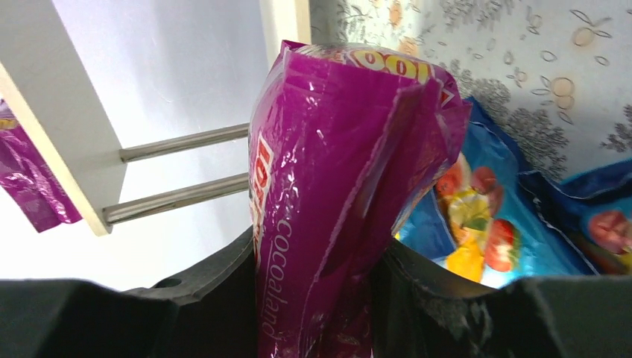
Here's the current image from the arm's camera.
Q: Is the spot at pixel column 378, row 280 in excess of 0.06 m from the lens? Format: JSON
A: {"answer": true}
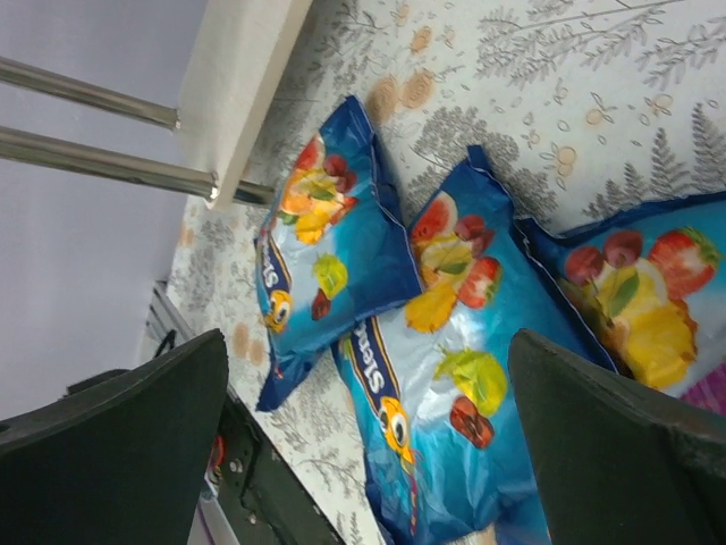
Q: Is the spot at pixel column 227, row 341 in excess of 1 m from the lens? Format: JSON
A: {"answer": false}
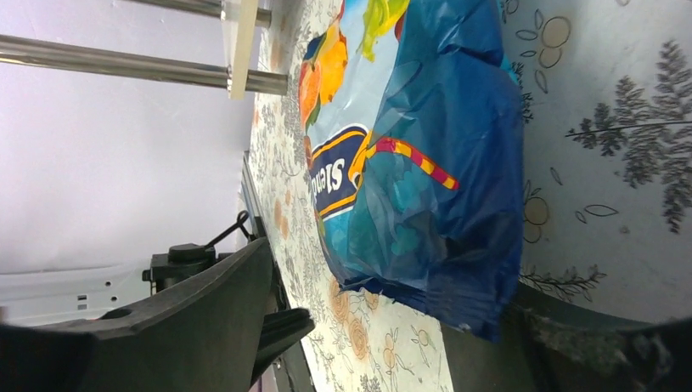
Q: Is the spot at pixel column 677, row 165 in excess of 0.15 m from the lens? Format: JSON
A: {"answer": false}
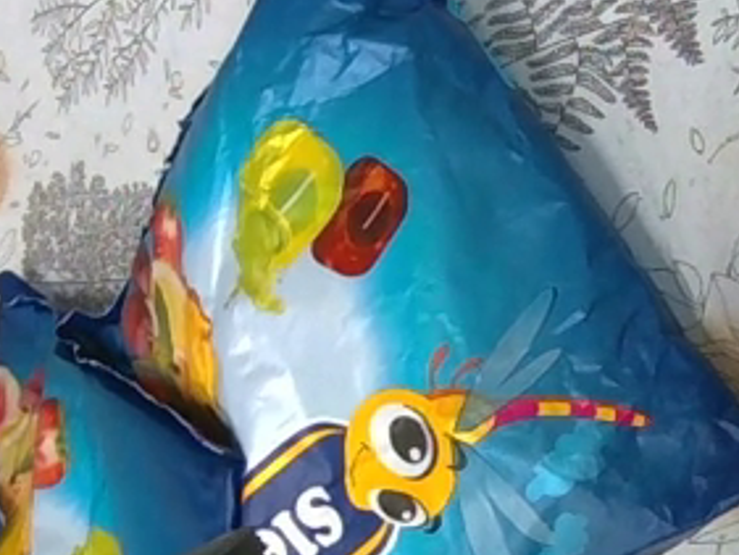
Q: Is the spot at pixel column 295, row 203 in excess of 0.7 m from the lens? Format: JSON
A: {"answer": false}
